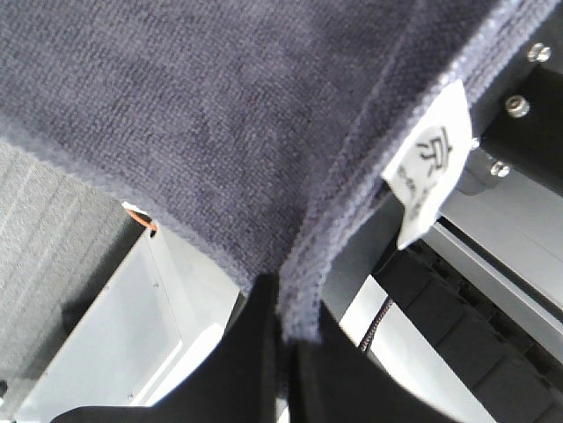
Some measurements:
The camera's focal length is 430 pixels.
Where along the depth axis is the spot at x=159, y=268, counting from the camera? 34.8 inches
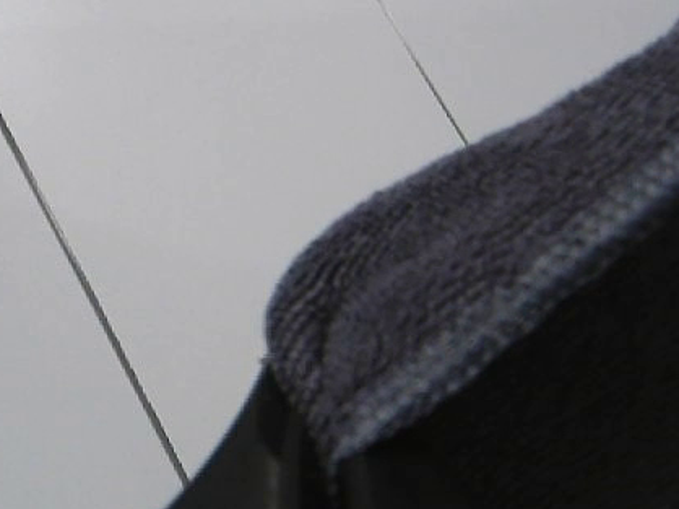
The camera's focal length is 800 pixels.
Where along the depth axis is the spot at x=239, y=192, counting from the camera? 29.5 inches
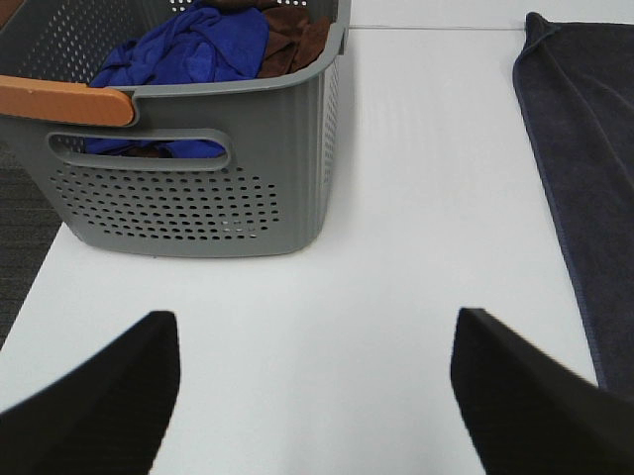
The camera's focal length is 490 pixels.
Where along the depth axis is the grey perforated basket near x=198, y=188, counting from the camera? 14.0 inches
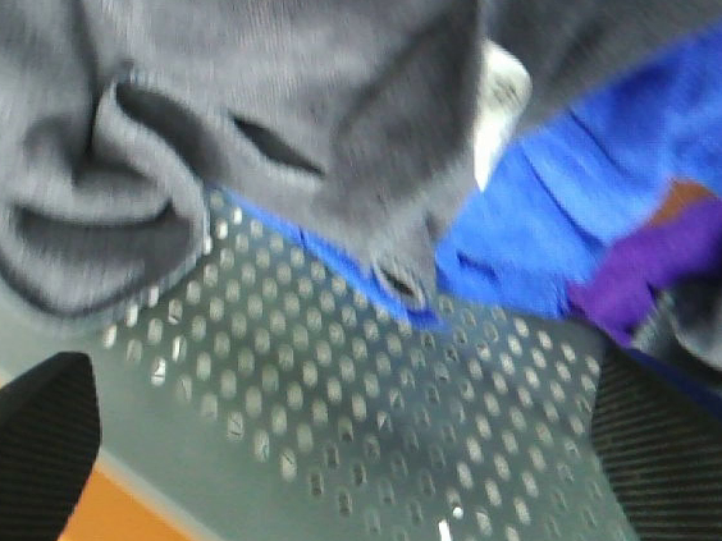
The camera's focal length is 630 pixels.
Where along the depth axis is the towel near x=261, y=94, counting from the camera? 7.8 inches
